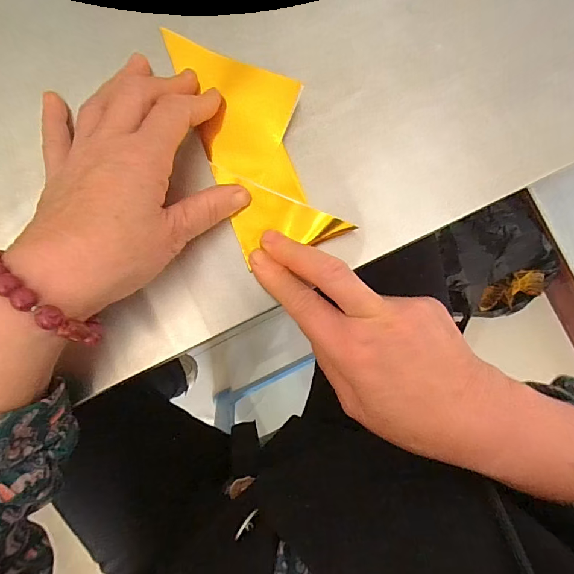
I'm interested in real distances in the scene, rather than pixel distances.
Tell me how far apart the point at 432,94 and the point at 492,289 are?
806 mm

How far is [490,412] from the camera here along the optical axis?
20.3cm

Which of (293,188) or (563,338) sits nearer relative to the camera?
(293,188)

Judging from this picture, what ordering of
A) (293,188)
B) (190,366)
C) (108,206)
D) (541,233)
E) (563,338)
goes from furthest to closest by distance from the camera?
(563,338)
(541,233)
(190,366)
(293,188)
(108,206)

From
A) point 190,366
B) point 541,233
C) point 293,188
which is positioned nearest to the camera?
point 293,188

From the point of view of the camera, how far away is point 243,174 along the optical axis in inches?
9.94

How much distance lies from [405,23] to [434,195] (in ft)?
0.39

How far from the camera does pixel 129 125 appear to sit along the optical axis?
21.4 centimetres

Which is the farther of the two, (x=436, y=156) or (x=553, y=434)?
(x=436, y=156)

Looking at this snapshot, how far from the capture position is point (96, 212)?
0.612 ft

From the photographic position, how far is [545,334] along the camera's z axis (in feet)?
3.39

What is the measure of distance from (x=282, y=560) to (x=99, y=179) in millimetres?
216

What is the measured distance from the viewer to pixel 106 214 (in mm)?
187

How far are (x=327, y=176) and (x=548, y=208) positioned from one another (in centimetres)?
84.1

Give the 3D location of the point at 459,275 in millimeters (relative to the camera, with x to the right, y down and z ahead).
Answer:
(394, -27, 886)

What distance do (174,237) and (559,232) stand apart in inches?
37.55

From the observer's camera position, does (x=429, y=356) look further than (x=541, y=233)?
No

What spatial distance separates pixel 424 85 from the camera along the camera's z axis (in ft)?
0.85

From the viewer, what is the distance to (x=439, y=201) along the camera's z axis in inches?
10.07

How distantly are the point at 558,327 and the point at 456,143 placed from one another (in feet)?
3.21

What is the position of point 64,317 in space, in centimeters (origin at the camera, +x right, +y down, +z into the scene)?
(-10.0, 1.4, 17.6)

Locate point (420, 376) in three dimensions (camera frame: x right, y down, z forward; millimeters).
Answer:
(70, 47, 204)

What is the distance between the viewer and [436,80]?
0.26 metres
